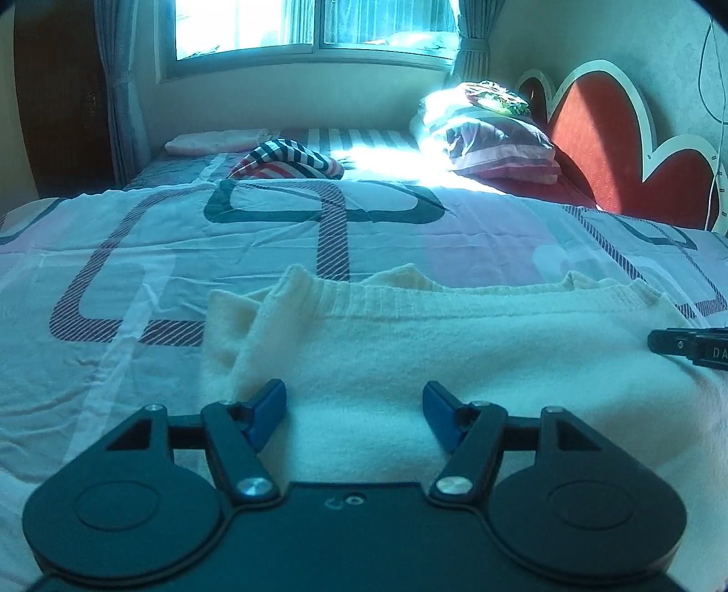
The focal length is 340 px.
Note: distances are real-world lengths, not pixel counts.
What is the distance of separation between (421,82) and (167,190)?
1.73 meters

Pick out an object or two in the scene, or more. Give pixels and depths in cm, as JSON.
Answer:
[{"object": "patterned bedspread", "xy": [136, 283], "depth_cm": 23.8}, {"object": "red headboard", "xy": [605, 150], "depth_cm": 98.1}, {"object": "cream knit garment", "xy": [455, 355], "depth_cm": 18.3}, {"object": "striped garment", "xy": [286, 160], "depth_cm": 77.6}, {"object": "folded pink cloth", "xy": [214, 140], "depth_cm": 138.2}]

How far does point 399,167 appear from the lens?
118.5 centimetres

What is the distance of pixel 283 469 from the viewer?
0.425ft

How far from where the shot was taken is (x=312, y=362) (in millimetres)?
178

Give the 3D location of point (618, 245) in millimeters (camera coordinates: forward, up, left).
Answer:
(342, 84, -345)

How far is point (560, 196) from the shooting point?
1.14 m

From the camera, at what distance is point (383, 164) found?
3.981ft

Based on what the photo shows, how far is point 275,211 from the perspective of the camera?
1.064 ft

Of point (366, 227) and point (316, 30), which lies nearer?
point (366, 227)

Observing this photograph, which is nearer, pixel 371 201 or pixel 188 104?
pixel 371 201

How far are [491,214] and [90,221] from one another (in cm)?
48.3

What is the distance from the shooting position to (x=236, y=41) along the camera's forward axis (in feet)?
4.69

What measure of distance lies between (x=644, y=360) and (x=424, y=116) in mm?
1580

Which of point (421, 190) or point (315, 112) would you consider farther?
point (315, 112)

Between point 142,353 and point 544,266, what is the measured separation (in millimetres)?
336

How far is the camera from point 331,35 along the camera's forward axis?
141.7 centimetres

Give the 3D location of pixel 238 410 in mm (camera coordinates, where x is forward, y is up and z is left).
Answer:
(108, -35, 40)
